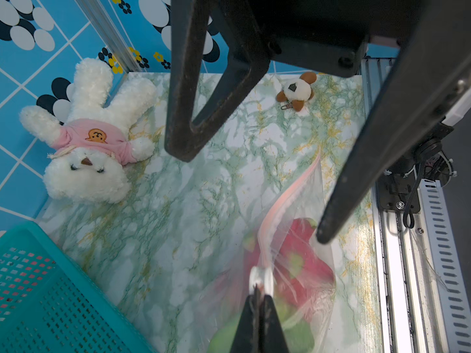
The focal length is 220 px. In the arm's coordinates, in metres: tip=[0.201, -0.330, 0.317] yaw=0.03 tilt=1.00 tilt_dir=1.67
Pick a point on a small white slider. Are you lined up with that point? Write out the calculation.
Small white slider: pixel (261, 278)
Spot straight below the gripper: (277, 316)
Gap right in the picture ≈ 0.002 m
Gap up in the picture ≈ 0.011 m
Picture right, in the arm's axes = (cos(yaw), sin(yaw)) = (cos(0.03), sin(0.03)) = (1.000, 0.030)
Picture up, in the arm's axes = (-sin(yaw), cos(yaw)) = (-0.030, 1.000)
Move = gap right · picture right + gap up · picture up = 0.002 · (1.000, 0.030) + 0.011 · (-0.030, 1.000) = (0.002, 0.011) m
Target = tip + move = (0.201, -0.330) + (0.002, 0.011) = (0.203, -0.319) m
Distance to move = √(0.002² + 0.011²) = 0.011 m
Lined up (within 0.02 m)? 0.011 < 0.02, so yes
